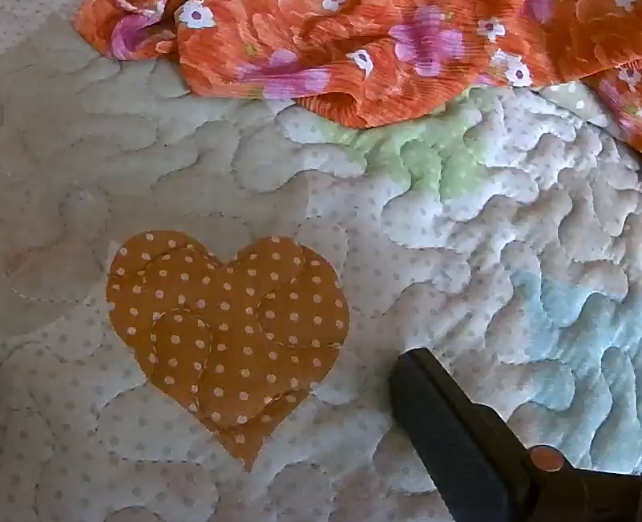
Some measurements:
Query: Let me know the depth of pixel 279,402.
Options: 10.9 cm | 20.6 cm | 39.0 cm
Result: 10.9 cm
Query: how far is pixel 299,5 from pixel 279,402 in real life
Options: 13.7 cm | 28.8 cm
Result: 13.7 cm
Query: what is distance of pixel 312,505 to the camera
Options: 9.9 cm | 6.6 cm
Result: 9.9 cm
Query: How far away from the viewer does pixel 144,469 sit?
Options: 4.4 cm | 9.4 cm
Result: 9.4 cm
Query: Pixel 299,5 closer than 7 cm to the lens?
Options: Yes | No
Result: No
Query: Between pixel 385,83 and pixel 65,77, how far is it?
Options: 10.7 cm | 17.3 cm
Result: 10.7 cm
